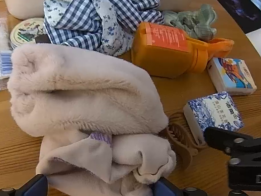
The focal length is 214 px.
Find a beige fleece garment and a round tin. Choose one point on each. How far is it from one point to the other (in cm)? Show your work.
Beige fleece garment: pixel (89, 109), depth ≈ 12.8 cm
Round tin: pixel (28, 31), depth ≈ 21.7 cm
Gap in the image plane ≈ 12.4 cm
Depth gap = 21.7 − 12.8 = 8.9 cm
Total distance = √(gap in the image plane² + depth gap²) = √(12.4² + 8.9²) = 15.3 cm
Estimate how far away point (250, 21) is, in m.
0.436
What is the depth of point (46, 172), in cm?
13.8
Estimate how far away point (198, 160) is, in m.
0.201
